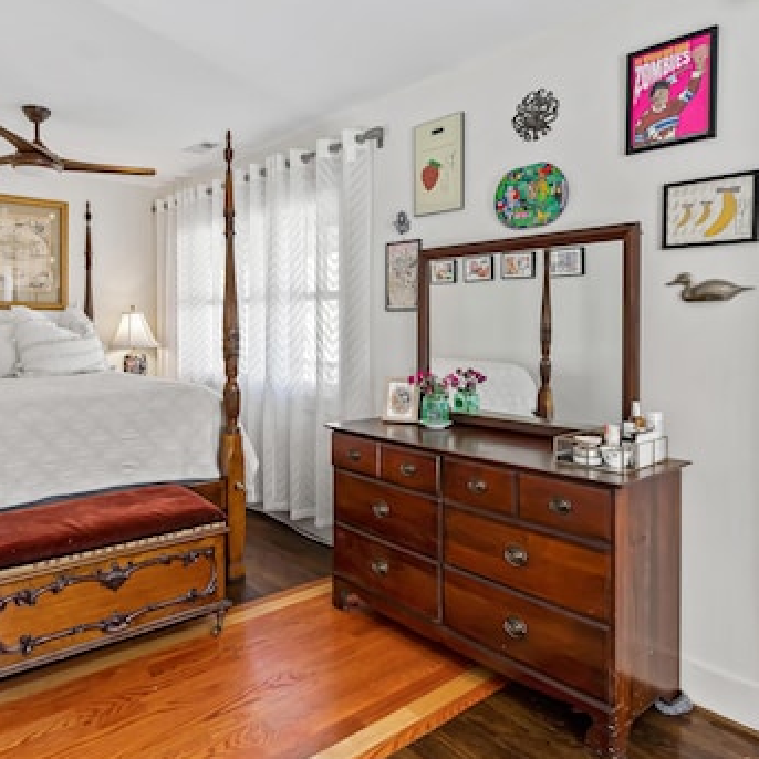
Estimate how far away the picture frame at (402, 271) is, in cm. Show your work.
Edge pixels: (402, 239), (402, 312)
Actual size ≈ 35.9 cm
Size in pixels = 312 − 239 = 73 px
Focal length ≈ 650 px
Distance from the camera = focal length × actual size ÷ size in pixels = 650 × 35.9 ÷ 73 = 319.7 cm
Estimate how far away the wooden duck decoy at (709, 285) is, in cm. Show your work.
Edge pixels: (666, 282), (740, 294)
Actual size ≈ 24.2 cm
Size in pixels = √((740 − 666)² + (294 − 282)²) = 75 px
Distance from the camera = focal length × actual size ÷ size in pixels = 650 × 24.2 ÷ 75 = 209.7 cm
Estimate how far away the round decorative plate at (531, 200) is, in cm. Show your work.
Edge pixels: (494, 195), (568, 195)
Actual size ≈ 30.1 cm
Size in pixels = 568 − 494 = 74 px
Distance from the camera = focal length × actual size ÷ size in pixels = 650 × 30.1 ÷ 74 = 264.4 cm
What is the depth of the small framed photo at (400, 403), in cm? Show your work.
Edge pixels: (407, 377), (406, 423)
Actual size ≈ 19.9 cm
Size in pixels = √((407 − 406)² + (423 − 377)²) = 46 px
Distance from the camera = focal length × actual size ÷ size in pixels = 650 × 19.9 ÷ 46 = 281.2 cm
